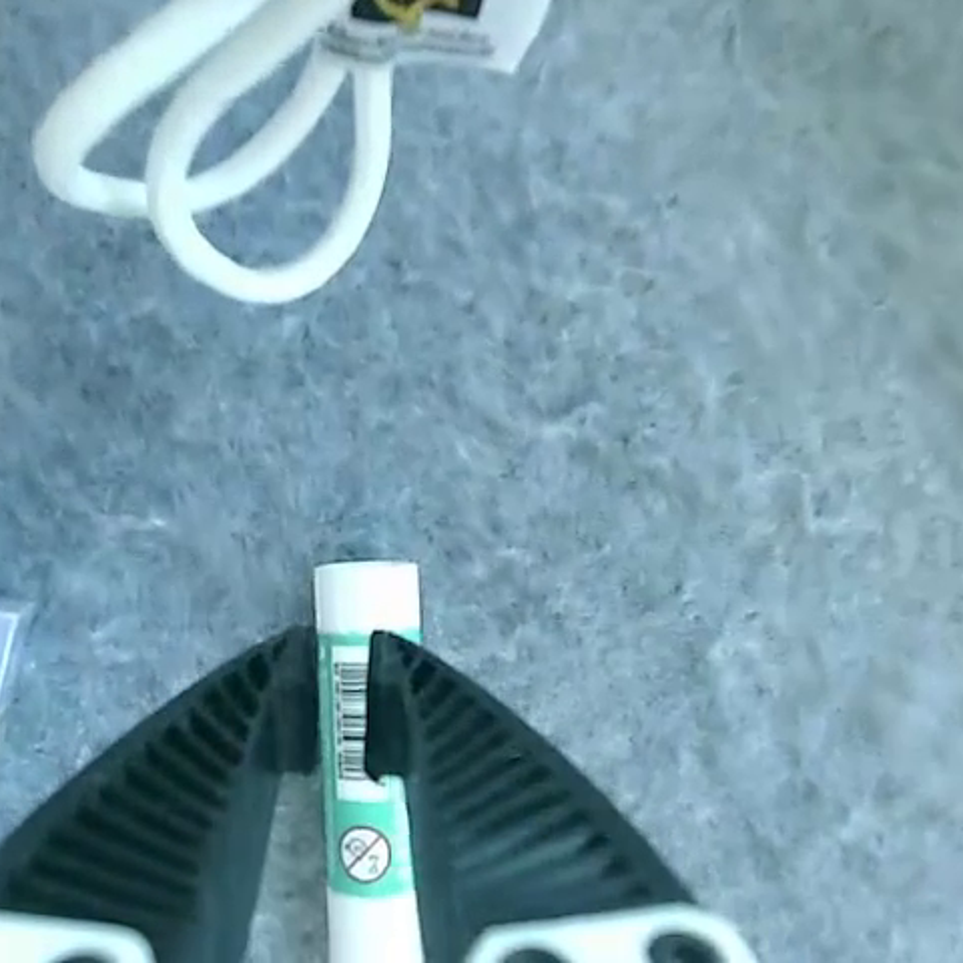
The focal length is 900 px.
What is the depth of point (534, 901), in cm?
8.1
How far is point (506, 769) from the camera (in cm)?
10.0
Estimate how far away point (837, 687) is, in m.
0.194
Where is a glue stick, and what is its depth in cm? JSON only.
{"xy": [362, 596], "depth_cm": 16.2}
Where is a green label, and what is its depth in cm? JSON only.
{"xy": [366, 813], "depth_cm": 16.0}
